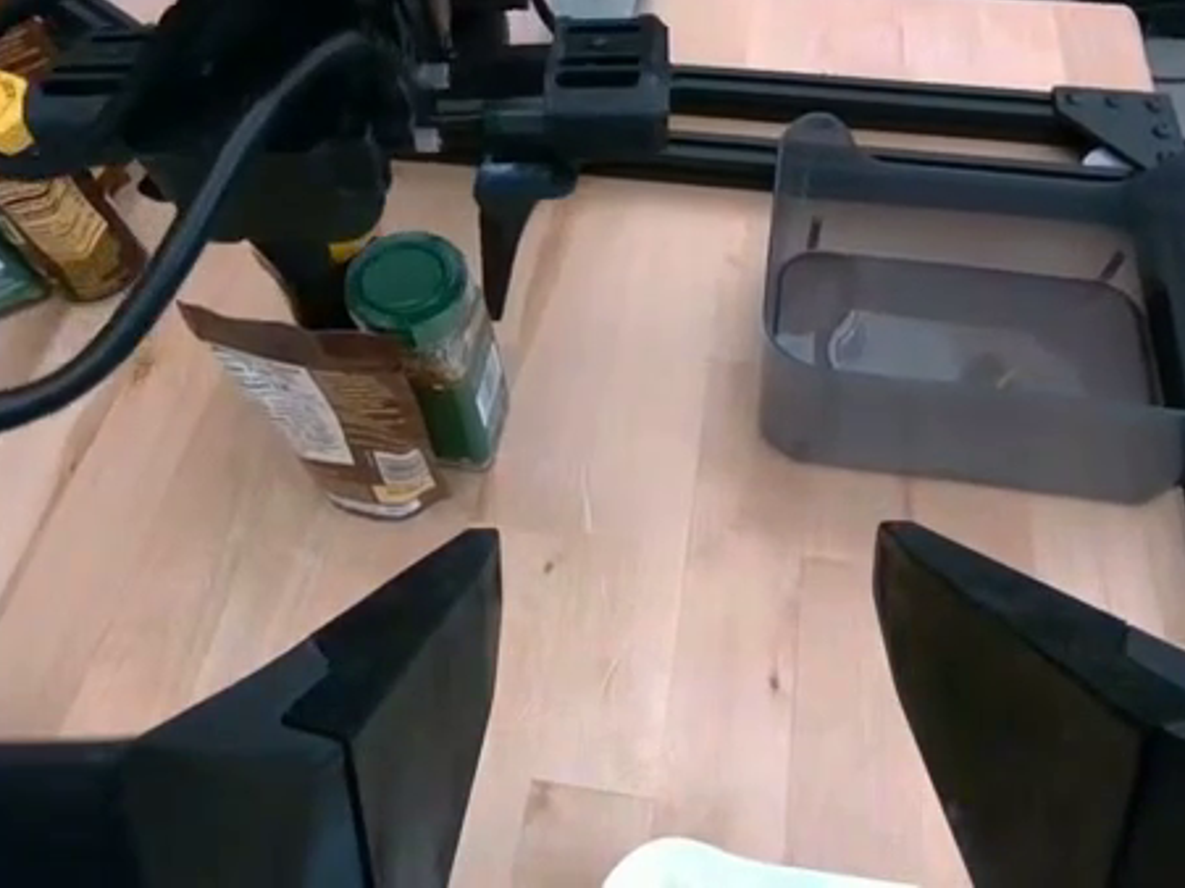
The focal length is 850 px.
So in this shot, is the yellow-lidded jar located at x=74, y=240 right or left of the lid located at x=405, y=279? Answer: Left.
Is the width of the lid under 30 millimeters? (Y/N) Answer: N.
